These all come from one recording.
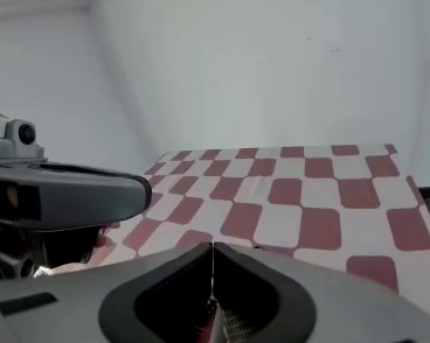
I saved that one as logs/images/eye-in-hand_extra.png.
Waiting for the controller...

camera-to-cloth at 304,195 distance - 12.9 in.
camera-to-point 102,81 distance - 48.9 in.
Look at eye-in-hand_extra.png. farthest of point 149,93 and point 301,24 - Point 149,93.
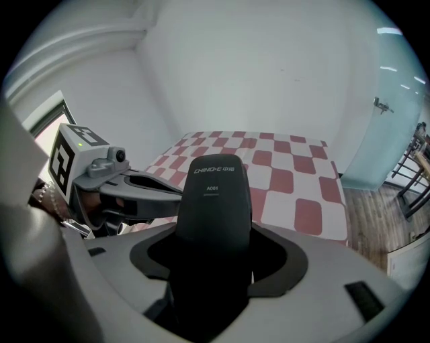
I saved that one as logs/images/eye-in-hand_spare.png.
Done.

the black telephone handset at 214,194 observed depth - 3.2 in.
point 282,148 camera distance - 13.4 in.
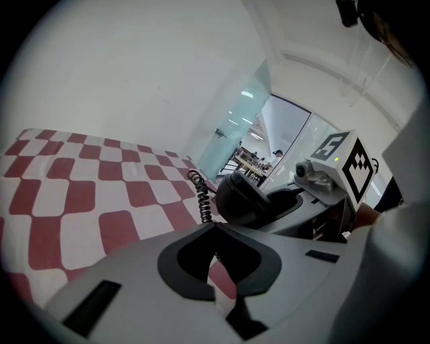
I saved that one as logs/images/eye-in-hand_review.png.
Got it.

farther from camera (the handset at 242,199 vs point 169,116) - Point 169,116.
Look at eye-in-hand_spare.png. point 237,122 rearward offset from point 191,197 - 36.4 in.
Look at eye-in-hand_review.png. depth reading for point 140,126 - 29.2 in.
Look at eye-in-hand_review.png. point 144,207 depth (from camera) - 7.6 in.
